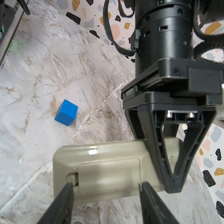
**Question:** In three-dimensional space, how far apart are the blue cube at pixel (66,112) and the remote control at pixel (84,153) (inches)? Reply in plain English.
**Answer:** The blue cube at pixel (66,112) and the remote control at pixel (84,153) are 5.5 inches apart.

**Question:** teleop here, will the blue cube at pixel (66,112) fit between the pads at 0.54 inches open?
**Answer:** nope

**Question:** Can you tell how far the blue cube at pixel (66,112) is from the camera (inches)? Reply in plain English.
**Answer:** The z-distance from the camera to the blue cube at pixel (66,112) is 9.6 inches.

